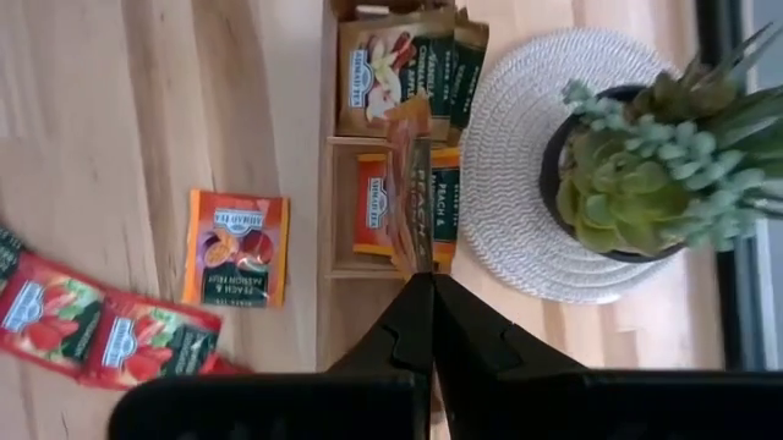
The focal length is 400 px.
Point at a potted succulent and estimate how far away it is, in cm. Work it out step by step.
Location: (662, 164)
Edges: (653, 83), (700, 245)
Size in pixels = √((700 − 653)² + (245 − 83)²) = 169 px
Real size ≈ 8.8 cm
Depth = focal length × real size ÷ size in pixels = 400 × 8.8 ÷ 169 = 20.8 cm
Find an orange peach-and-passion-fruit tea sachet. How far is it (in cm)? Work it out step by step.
Location: (237, 236)
Edges: (232, 304), (241, 196)
Size in pixels = √((241 − 232)² + (304 − 196)²) = 108 px
Real size ≈ 7.3 cm
Depth = focal length × real size ÷ size in pixels = 400 × 7.3 ÷ 108 = 27.0 cm
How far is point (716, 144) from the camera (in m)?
0.17
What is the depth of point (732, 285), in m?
0.30
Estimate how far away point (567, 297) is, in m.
0.28
